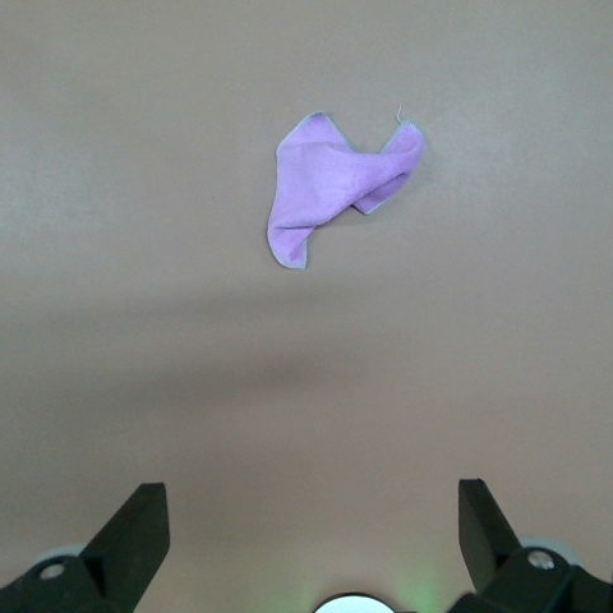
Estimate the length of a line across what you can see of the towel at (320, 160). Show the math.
Physical size ≈ 13.2 cm
Edges: (294, 128), (363, 213)
Size in pixels = √((363 - 294)² + (213 - 128)²) = 109 px
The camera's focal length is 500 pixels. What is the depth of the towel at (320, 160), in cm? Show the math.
Depth = focal length × physical size / size in pixels = 500 × 13.2 / 109 = 60.6 cm
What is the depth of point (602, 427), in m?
0.661
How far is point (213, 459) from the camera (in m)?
0.682
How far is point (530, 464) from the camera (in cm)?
67.4
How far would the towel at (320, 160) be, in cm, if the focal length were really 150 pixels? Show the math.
Depth = focal length × physical size / size in pixels = 150 × 13.2 / 109 = 18.2 cm
